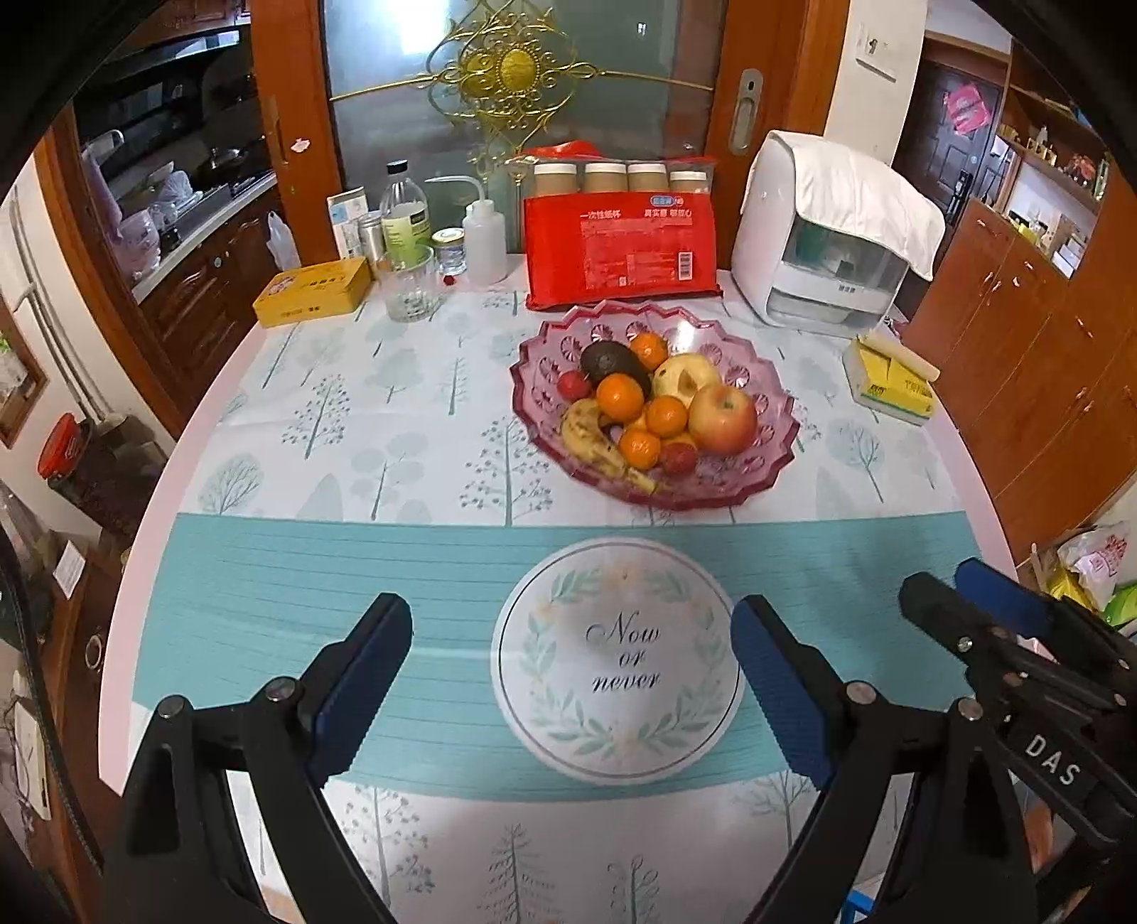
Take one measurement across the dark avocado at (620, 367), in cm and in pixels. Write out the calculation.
Actual span ≈ 7.3 cm
Opposite edges: (581, 358), (649, 374)
Span in pixels = √((649 − 581)² + (374 − 358)²) = 70 px
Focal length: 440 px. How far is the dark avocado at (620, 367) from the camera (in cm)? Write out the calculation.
Distance = focal length × actual span / span in pixels = 440 × 7.3 / 70 = 45.9 cm
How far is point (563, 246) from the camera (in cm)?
49.6
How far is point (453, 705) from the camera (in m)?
0.292
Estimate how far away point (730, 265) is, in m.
0.676
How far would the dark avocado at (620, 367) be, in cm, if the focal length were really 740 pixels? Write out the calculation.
Distance = focal length × actual span / span in pixels = 740 × 7.3 / 70 = 77.2 cm
